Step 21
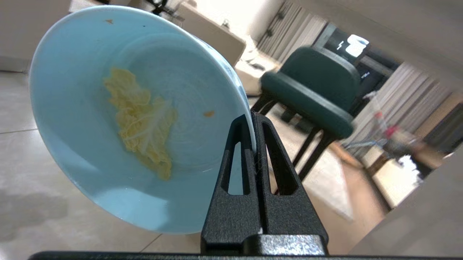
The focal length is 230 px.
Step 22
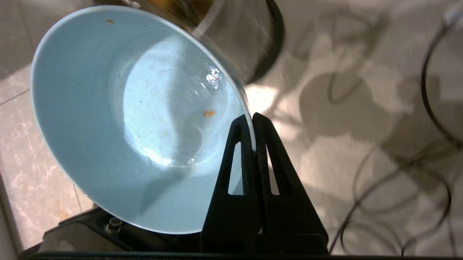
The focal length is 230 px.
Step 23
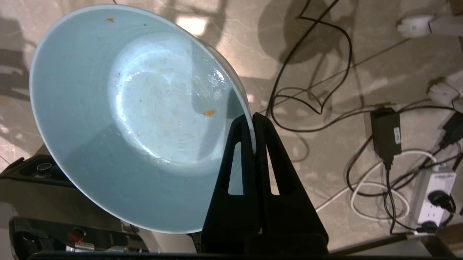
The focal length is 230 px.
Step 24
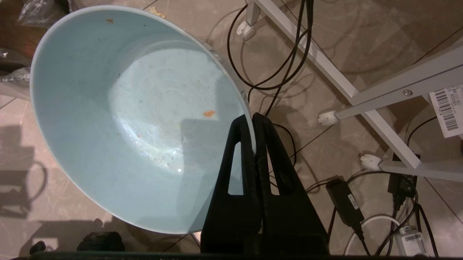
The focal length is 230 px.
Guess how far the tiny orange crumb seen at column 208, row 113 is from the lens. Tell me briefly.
Around 0.16 m.
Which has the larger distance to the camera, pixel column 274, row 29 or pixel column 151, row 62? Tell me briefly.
Pixel column 274, row 29, it's more distant.
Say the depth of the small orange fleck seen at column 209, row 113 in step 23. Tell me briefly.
0.17 m.
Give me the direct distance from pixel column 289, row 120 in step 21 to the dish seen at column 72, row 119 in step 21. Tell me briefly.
Straight line: 3.46 m.
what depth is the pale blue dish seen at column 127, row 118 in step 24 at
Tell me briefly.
It's roughly 0.17 m from the lens.
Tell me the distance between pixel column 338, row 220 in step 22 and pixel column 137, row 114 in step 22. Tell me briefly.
I'd say 0.51 m.
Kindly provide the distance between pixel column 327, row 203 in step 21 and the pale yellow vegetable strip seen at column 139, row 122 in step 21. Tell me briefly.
Estimated: 1.90 m.
